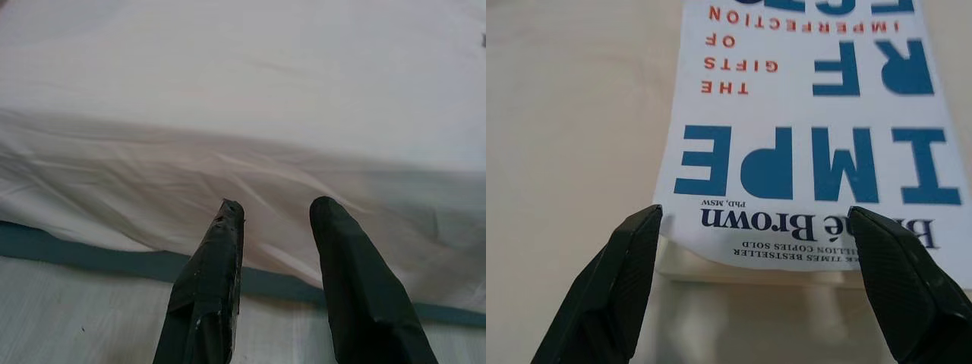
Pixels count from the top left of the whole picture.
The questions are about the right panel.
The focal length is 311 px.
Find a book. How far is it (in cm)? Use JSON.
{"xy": [804, 143], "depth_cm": 14.5}
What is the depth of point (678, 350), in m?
0.139
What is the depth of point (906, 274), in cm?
7.3
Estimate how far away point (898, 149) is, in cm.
14.1
